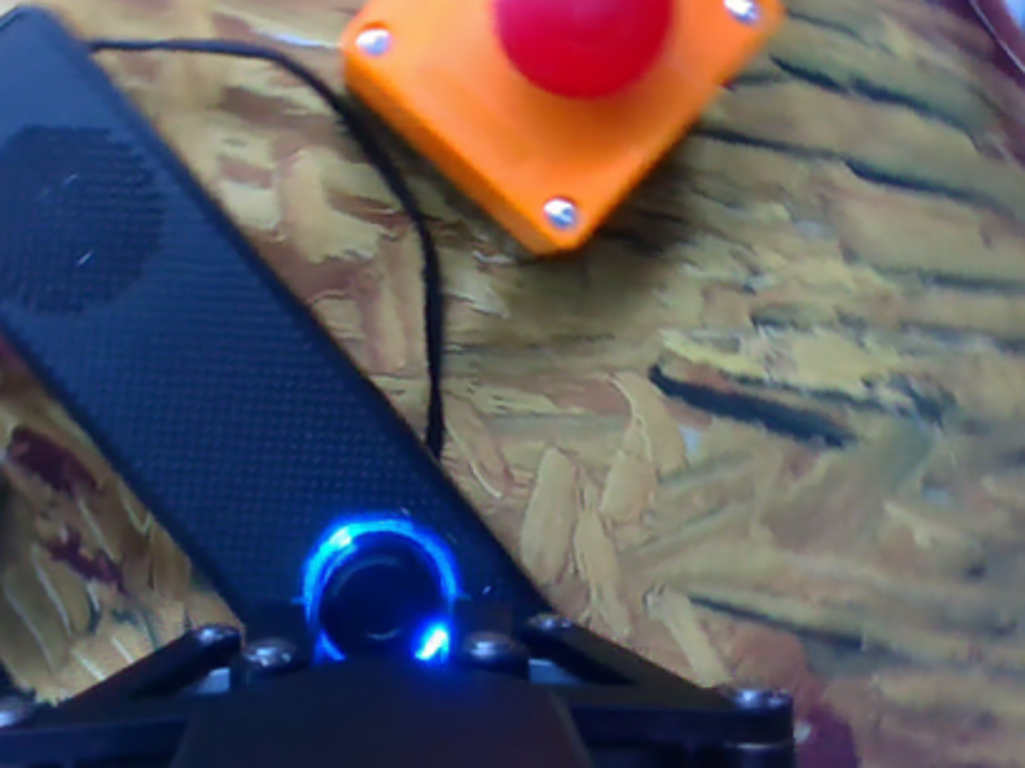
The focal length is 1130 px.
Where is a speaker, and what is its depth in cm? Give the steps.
Pixel: (258, 441)
Opposite edges: (107, 451), (291, 295)
Span in pixels = sqrt((291 - 107)**2 + (451 - 295)**2) = 241 px
True span ~ 5.6 cm
Distance from the camera = focal length * true span / span in pixels = 1130 * 5.6 / 241 = 26.3 cm
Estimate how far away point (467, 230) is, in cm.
32.3
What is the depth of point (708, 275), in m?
0.327
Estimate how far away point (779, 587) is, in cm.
32.7
